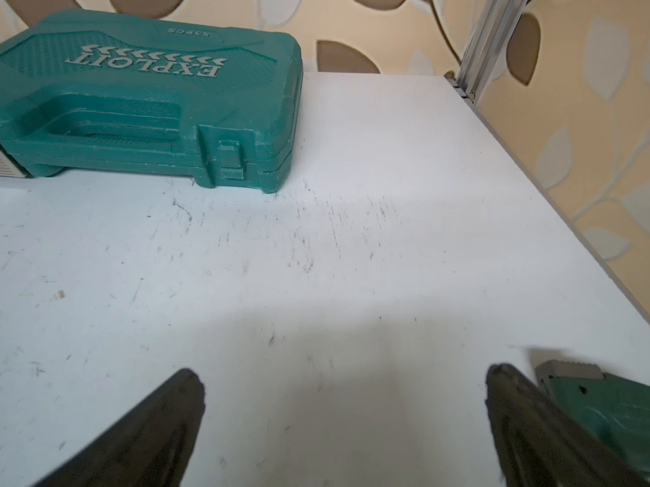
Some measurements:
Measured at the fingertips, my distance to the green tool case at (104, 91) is 0.264 m.
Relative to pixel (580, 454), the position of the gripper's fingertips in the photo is higher.
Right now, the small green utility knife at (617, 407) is 0.157 m from the gripper tips.
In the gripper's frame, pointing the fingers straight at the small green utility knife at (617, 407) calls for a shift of 0.139 m right and 0.063 m down.
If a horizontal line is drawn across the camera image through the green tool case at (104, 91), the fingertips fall below it.
